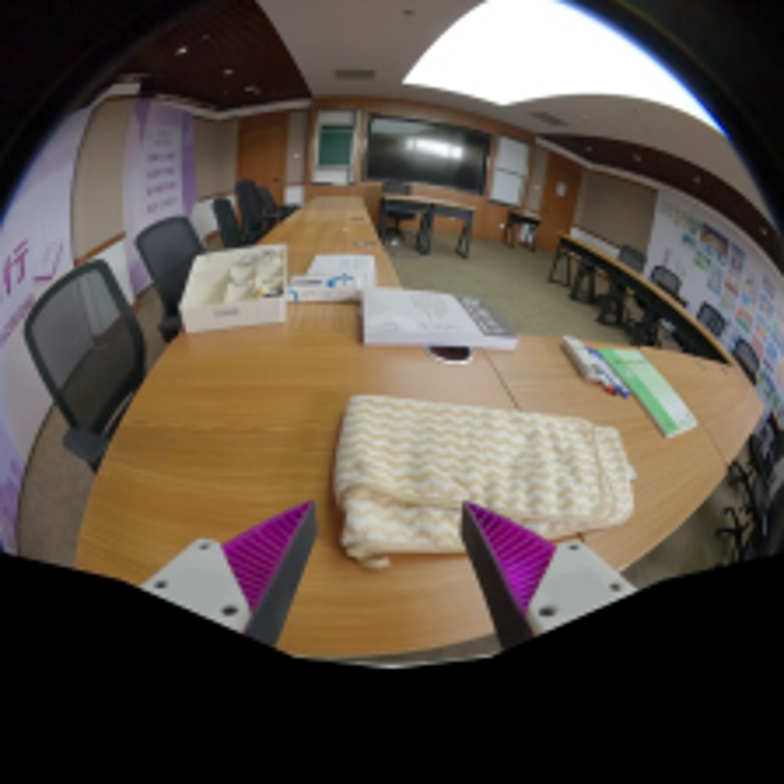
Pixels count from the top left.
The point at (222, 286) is 0.059 m above the tabletop.
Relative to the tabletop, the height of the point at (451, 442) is 0.024 m.
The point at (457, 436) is 0.023 m above the tabletop.
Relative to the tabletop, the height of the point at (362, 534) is 0.031 m.
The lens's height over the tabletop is 0.271 m.
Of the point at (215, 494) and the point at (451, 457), the point at (451, 457) is higher.
